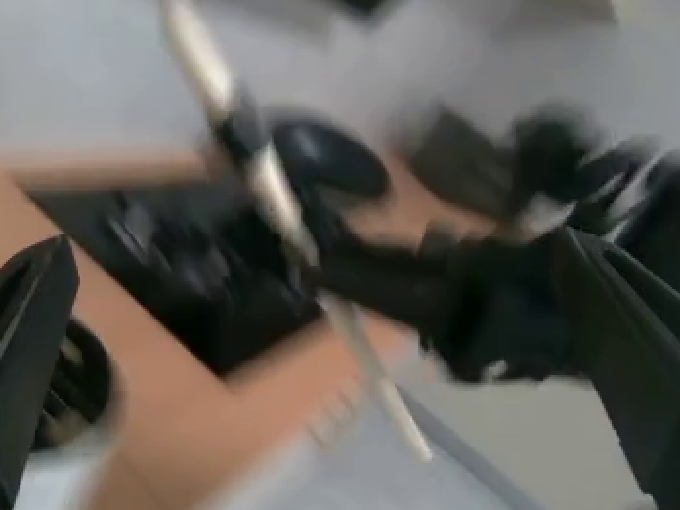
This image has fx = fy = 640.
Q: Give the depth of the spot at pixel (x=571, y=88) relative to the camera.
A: Maybe 1.90 metres.
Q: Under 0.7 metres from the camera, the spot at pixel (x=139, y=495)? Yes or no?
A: yes
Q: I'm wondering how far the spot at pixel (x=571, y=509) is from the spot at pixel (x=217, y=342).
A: It's about 1.55 metres.
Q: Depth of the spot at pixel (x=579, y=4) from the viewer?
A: It's about 1.87 metres away.
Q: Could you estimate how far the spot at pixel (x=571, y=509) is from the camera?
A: Approximately 1.91 metres.
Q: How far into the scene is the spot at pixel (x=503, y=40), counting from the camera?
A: 1.96 metres.
